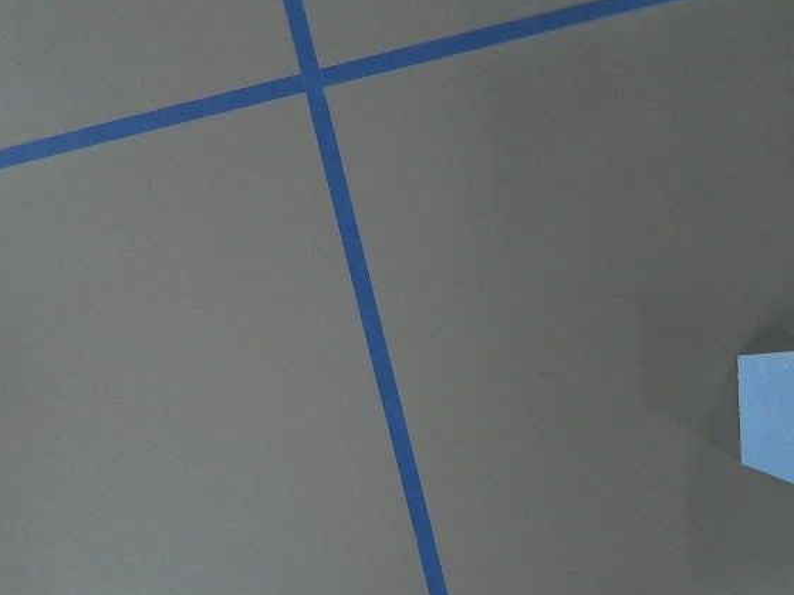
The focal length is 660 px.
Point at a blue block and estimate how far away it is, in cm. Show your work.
Position in the image: (763, 375)
Edges: (765, 354), (765, 472)
Size in pixels = 472 - 354 = 118 px
Real size ≈ 6.0 cm
Depth = focal length * real size / size in pixels = 660 * 6.0 / 118 = 33.6 cm
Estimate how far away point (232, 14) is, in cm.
35.1
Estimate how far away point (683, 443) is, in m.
0.36
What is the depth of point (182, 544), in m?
0.36
